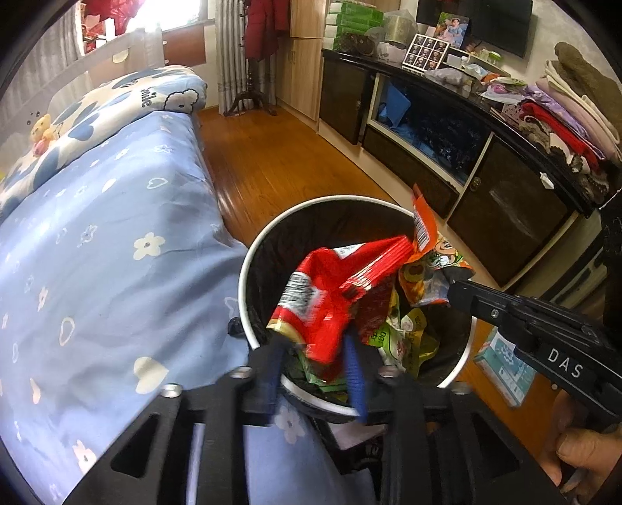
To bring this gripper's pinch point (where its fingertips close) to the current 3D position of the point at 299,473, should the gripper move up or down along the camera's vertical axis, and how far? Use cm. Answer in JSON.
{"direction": "down", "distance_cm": 14.5}

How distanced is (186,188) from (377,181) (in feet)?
3.37

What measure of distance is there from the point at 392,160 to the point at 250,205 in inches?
26.89

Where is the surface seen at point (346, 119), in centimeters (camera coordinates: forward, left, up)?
(111.8, -17.0, 79.9)

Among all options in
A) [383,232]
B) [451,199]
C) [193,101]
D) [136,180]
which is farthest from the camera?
[451,199]

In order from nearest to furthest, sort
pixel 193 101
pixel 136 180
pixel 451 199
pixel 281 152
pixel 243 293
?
pixel 243 293, pixel 136 180, pixel 193 101, pixel 451 199, pixel 281 152

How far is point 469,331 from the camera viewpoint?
0.16 m

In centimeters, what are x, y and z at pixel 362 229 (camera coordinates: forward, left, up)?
(26.4, -5.2, 4.3)

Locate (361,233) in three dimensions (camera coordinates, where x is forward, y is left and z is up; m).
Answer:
(0.267, -0.052, 0.039)

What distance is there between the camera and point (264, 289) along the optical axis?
8.23 inches

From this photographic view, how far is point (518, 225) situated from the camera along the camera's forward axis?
57.1 centimetres

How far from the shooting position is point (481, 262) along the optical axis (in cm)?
77.1

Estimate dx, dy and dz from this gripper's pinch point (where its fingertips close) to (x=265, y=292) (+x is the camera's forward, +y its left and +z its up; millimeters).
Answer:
(78, 43, 14)

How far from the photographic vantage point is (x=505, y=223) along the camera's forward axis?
62.0 cm

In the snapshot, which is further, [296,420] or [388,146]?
[388,146]

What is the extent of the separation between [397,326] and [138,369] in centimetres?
24.6

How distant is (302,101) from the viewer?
145.8 cm

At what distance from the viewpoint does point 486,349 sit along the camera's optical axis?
0.67 meters

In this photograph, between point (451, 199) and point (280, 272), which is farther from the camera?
point (451, 199)

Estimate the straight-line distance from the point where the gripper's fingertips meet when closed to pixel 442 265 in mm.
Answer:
87

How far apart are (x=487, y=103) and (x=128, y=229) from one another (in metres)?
1.21

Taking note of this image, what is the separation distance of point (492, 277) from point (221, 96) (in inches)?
87.88

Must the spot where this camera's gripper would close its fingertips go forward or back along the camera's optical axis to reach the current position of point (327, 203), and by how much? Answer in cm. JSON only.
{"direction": "forward", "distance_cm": 10.2}

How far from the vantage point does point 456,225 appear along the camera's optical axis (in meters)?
0.82

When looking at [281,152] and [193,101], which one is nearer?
[193,101]

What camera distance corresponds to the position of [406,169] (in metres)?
0.95

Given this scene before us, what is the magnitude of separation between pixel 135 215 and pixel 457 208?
963 mm
